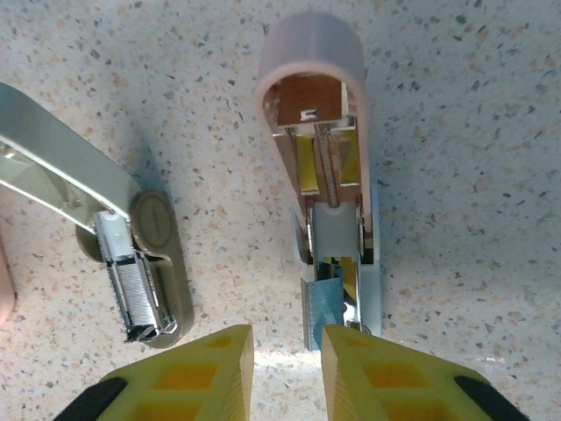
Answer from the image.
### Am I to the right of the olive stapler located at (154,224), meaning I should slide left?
yes

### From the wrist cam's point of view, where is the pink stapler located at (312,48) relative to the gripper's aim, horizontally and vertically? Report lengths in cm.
right 0.4 centimetres, then up 7.2 centimetres

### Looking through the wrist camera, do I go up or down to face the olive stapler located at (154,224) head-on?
up

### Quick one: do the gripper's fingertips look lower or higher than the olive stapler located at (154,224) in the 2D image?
lower

